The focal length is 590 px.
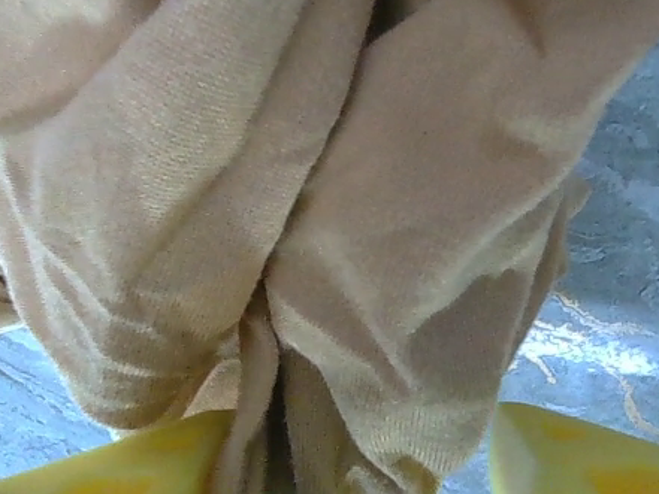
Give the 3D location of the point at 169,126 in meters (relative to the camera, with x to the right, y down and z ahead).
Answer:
(-0.017, -0.013, 0.064)

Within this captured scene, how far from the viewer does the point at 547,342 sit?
0.119 meters

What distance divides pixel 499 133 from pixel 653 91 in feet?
0.152

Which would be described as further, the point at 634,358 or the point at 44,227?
the point at 634,358

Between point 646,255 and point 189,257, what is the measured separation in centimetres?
8.3

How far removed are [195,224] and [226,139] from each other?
0.038ft

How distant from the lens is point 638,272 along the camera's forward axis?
0.349 feet

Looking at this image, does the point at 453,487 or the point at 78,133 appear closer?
the point at 78,133

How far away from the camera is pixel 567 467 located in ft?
0.235

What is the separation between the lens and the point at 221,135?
0.214ft

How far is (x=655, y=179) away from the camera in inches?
3.93

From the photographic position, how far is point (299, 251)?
7.5 cm

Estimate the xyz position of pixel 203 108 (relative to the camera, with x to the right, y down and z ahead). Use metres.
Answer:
(-0.014, -0.015, 0.064)

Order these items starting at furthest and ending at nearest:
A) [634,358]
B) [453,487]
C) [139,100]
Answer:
[453,487], [634,358], [139,100]

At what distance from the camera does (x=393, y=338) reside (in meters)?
0.074

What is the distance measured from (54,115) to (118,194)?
0.015m

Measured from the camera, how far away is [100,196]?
0.225 ft

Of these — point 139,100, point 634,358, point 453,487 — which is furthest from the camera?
point 453,487

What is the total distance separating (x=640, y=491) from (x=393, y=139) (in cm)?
5.0

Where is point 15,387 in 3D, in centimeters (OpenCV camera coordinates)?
(-10.0, 4.4, 19.2)

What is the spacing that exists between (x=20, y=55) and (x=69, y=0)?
0.038 ft

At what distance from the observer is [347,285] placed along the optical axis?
0.073m
